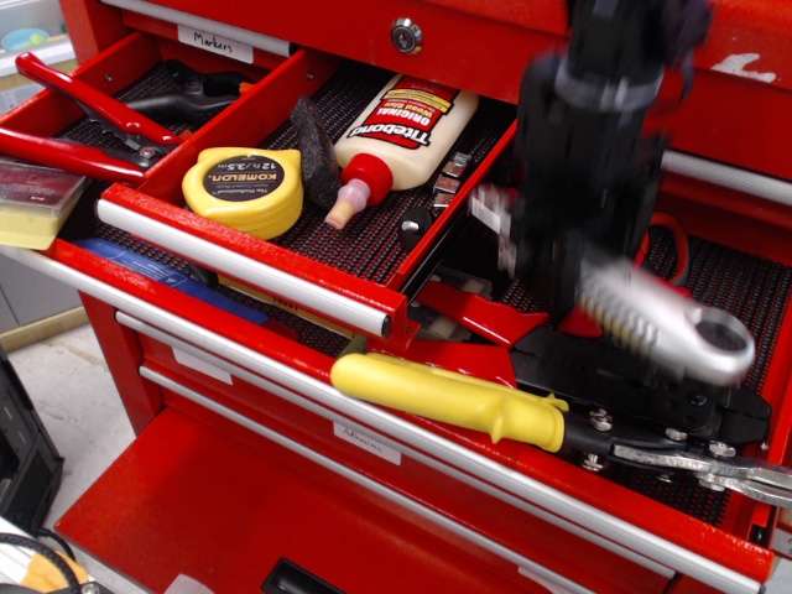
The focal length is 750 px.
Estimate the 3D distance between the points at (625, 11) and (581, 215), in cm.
9.5
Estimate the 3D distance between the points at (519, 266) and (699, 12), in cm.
11.5
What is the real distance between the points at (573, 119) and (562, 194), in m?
0.032
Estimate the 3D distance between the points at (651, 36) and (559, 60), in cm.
4.6
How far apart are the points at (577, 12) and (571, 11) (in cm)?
1.2
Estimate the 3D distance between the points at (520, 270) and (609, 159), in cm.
5.7
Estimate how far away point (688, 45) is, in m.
0.278
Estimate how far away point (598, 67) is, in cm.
28.0
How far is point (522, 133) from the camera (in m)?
0.324
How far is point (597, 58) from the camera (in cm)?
27.8
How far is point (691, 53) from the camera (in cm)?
28.3
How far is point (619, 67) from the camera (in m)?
0.274
